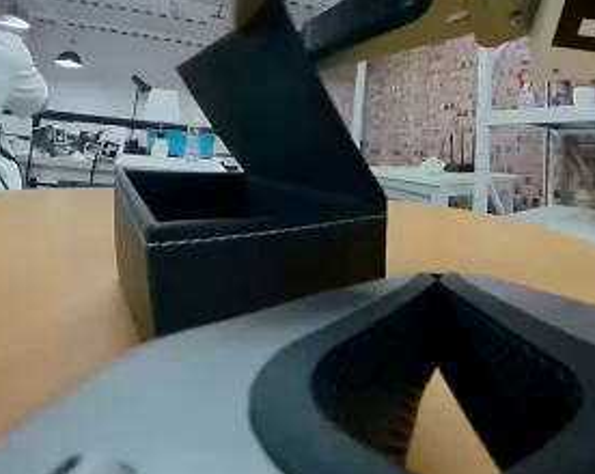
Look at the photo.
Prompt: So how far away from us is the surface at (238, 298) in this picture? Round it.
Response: That's 16 cm.

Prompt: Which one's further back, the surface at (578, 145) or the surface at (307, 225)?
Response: The surface at (578, 145) is farther.

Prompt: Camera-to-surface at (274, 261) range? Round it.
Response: Roughly 16 cm.

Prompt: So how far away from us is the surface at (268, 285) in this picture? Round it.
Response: It's roughly 16 cm from the lens.

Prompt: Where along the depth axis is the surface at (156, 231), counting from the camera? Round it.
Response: It's 13 cm away.

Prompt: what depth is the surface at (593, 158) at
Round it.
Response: 93 cm.

